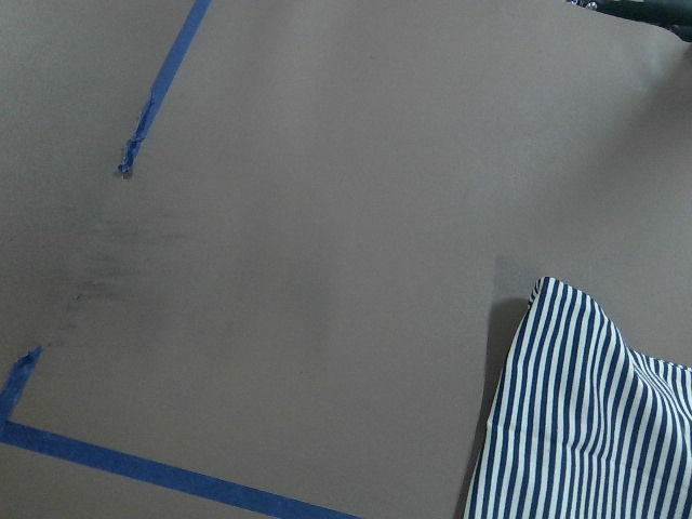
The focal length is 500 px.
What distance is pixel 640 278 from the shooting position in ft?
1.077

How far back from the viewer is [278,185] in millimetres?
305

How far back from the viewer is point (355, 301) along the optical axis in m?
0.289

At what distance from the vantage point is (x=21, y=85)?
29.8 centimetres

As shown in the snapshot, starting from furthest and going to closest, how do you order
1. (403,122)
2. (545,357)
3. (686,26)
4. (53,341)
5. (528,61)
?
1. (686,26)
2. (528,61)
3. (403,122)
4. (545,357)
5. (53,341)

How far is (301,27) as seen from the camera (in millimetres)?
346

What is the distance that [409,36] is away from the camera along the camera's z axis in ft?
1.177

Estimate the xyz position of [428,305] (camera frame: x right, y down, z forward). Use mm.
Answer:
(48, 25, 297)

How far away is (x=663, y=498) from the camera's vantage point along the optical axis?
27.3cm

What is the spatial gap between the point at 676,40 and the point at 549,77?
129 millimetres

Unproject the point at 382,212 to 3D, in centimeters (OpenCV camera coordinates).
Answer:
(2.2, -3.1, 31.1)

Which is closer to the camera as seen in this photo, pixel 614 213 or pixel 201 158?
pixel 201 158

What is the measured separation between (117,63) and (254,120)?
0.093 meters

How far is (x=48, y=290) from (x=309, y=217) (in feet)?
0.479

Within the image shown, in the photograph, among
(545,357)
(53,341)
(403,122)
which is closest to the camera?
(53,341)

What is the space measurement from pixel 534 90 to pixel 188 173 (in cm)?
24.8

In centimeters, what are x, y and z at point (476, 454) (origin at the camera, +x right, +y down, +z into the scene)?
(7.1, 10.5, 27.4)

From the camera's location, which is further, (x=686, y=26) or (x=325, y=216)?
(x=686, y=26)

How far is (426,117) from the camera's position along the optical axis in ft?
1.112

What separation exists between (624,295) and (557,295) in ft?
0.185

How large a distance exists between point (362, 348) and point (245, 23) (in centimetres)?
23.1

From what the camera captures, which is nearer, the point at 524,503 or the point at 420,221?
the point at 524,503

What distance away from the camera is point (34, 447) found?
24.0 centimetres
